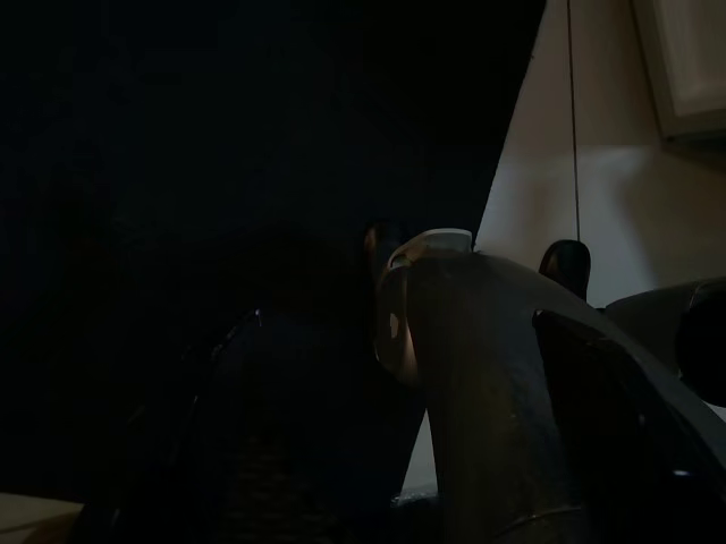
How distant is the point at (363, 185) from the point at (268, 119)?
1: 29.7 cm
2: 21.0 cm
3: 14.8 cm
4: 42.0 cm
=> 3
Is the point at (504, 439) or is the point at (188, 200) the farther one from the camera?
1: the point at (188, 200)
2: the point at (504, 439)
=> 1
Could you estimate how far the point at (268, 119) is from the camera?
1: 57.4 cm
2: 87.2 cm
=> 1
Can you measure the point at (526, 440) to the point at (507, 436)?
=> 0.5 cm
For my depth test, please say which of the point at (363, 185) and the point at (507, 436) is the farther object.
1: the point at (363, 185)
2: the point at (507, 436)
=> 1
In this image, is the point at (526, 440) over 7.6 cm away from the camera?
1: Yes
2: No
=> 1
